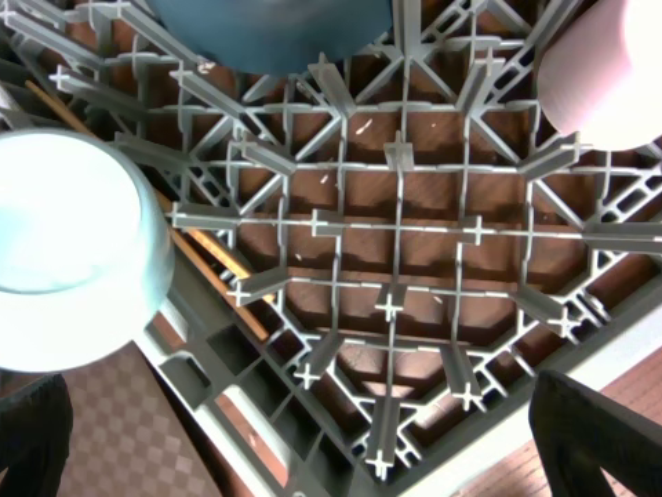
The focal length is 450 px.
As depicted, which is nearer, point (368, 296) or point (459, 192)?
point (459, 192)

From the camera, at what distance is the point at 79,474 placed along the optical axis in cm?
34.7

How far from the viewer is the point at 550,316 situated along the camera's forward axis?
250 millimetres

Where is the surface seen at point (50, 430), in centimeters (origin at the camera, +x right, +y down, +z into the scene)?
(-5.4, 3.5, 8.2)

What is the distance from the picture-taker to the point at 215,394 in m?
0.23

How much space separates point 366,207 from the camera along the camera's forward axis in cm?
29.8

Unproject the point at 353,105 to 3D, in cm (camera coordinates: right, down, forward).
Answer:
(1.4, -8.8, 27.7)

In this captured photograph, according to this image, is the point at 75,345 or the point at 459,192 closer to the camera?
the point at 75,345

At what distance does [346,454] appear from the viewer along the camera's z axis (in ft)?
0.96

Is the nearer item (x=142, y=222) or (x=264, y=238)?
(x=142, y=222)

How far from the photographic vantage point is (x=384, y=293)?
0.905ft

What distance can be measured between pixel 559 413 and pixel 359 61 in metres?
0.26

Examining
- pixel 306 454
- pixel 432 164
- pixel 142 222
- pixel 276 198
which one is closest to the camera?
pixel 142 222

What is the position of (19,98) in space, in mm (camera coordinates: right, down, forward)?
(-212, -102, 290)

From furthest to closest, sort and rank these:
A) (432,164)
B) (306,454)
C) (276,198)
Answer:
(276,198) → (432,164) → (306,454)

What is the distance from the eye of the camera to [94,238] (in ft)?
0.59

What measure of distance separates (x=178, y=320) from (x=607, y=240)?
240 mm

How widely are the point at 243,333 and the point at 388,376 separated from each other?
3.95 inches

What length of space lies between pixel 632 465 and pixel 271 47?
0.766 feet

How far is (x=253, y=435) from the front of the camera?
0.795ft

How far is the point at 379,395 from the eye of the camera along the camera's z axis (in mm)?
300

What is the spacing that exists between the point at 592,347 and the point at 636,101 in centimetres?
13.4

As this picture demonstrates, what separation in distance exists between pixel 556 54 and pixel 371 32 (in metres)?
0.09
